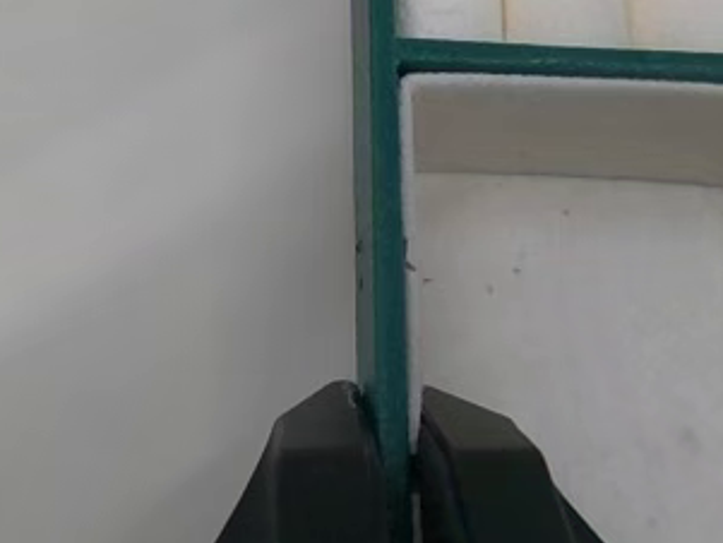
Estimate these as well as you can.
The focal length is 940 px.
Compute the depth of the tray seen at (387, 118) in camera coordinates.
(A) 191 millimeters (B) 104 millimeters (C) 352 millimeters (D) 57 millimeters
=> (B)
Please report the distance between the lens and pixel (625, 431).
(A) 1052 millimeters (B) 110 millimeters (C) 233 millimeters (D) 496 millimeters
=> (B)
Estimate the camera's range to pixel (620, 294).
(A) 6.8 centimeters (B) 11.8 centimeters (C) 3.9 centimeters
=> (B)
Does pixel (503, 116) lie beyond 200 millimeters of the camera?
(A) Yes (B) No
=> (B)
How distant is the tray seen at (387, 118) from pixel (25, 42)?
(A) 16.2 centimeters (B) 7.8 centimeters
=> (B)
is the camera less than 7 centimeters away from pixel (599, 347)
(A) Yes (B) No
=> (B)
